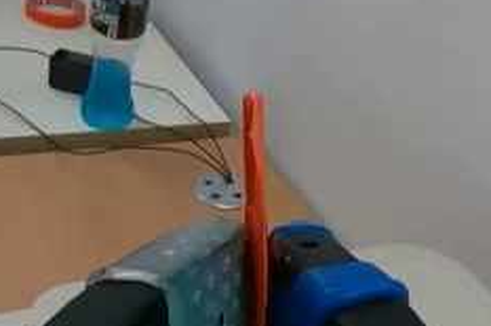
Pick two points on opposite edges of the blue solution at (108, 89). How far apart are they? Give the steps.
Actual span ≈ 8.9 cm
Endpoints: (108, 59), (108, 129)
Span in pixels = 129 - 59 = 70 px
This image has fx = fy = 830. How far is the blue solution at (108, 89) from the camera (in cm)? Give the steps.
Distance = focal length · actual span / span in pixels = 830 · 8.9 / 70 = 105.5 cm
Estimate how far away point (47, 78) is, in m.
1.120
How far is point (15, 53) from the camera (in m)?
1.153
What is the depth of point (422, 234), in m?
0.910
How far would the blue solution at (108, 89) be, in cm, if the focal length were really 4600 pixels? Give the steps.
Distance = focal length · actual span / span in pixels = 4600 · 8.9 / 70 = 584.9 cm
